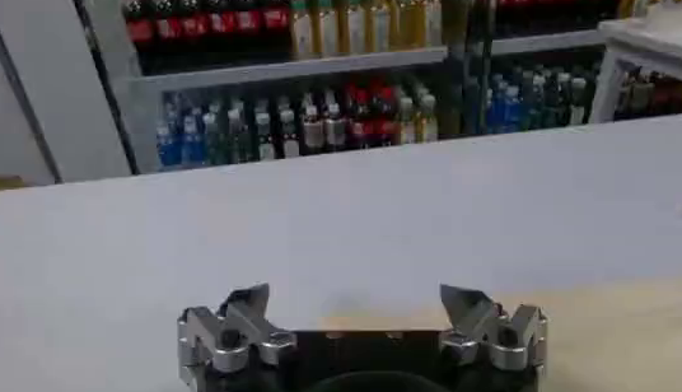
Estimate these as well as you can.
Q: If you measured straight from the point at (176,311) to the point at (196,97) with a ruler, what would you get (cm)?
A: 118.8 cm
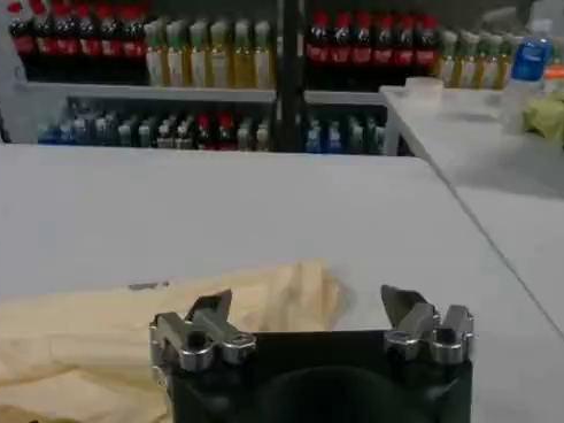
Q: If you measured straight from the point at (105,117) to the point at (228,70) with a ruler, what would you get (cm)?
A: 51.6 cm
